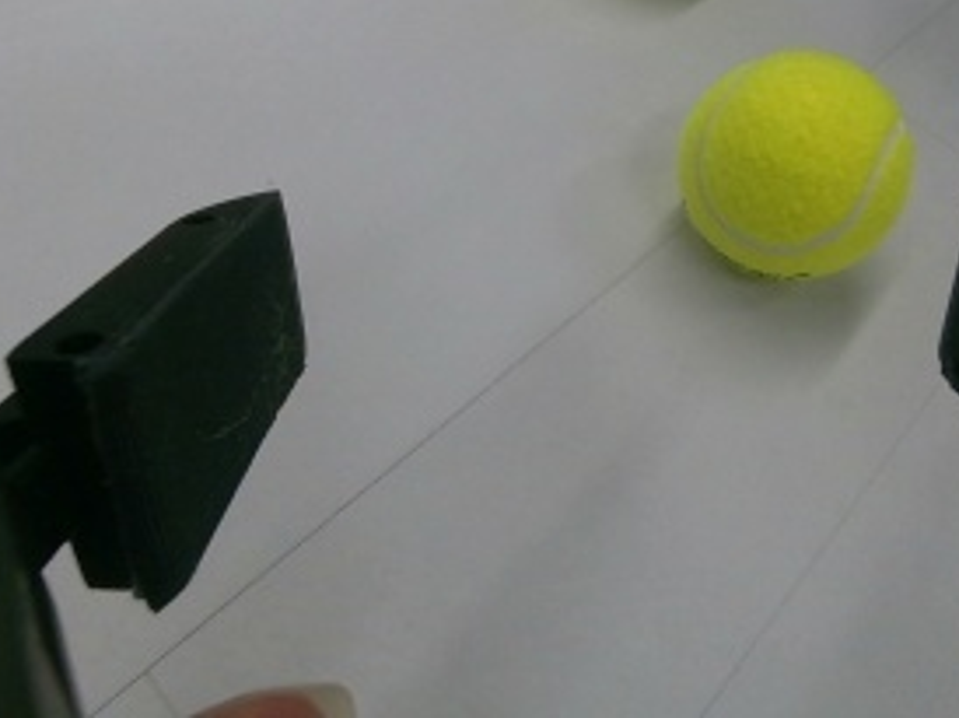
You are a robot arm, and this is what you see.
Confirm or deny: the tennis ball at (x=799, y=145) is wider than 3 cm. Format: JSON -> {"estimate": true}
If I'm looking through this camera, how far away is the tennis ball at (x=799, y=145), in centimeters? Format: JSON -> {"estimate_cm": 19.5}
